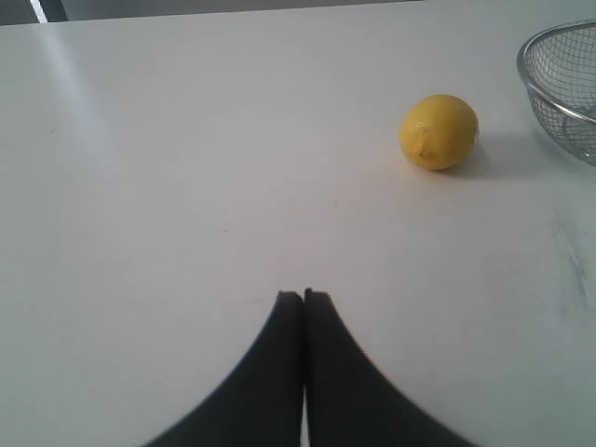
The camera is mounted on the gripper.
How far off is the lemon located at (439, 131) from whoever took this picture (cm)? Number only.
Answer:
33.7
Give me the depth of the spot at pixel (200, 47). Use cm. Number only.
Answer:
58.1
What's the camera depth reading for the spot at pixel (572, 382) (cm)? Number only.
Answer:
23.3
Determine whether the spot at pixel (329, 112) or the spot at pixel (468, 311) is closer to the camera.
Answer:
spot at pixel (468, 311)
How much distance separates the camera from the spot at pixel (527, 117) (cm)? Number only.
Answer:
42.4
please estimate depth for the spot at pixel (404, 125)
Use cm. Number only.
Answer:
36.3
Work out how far the spot at pixel (569, 196) is from the camera's viewpoint. Use cm. Number only.
Answer:
34.0
